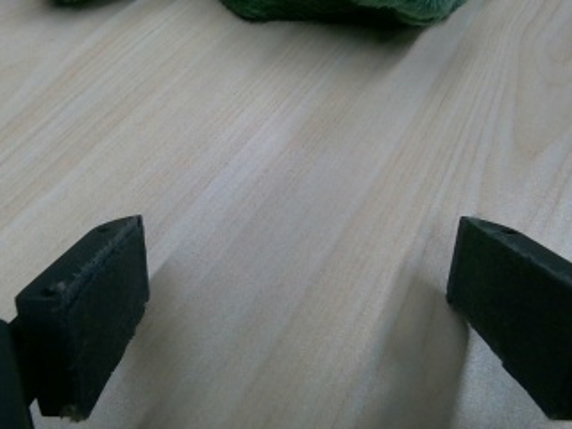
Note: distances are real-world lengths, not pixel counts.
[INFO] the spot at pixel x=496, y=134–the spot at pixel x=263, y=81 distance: 3.2 in
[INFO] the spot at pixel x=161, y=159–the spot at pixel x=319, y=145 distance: 2.0 in
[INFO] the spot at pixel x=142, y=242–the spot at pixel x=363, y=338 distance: 2.3 in
